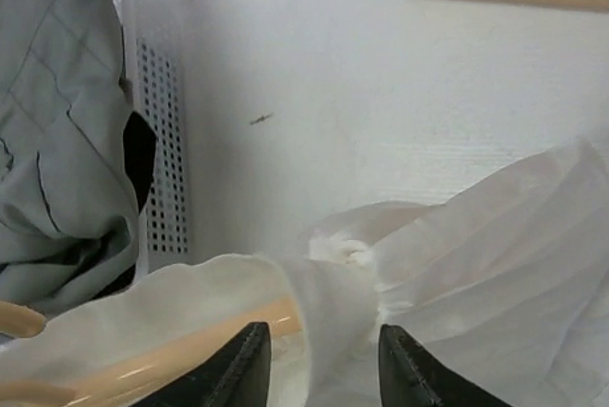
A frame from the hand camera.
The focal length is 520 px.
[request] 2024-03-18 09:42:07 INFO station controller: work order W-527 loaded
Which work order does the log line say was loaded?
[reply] The log line says work order W-527 was loaded.
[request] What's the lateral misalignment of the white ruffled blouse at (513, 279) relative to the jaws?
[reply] Right 3.2 inches.
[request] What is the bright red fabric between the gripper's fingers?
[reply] The fabric there is white, not red.
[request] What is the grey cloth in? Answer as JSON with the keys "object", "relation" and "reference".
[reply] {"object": "grey cloth", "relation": "in", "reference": "plastic basket"}
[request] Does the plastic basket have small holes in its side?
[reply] Yes, it does.
